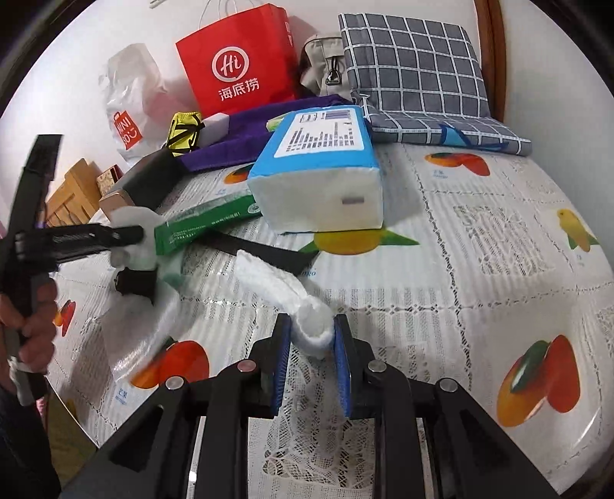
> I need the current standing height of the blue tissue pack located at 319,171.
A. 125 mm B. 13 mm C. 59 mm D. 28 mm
C.
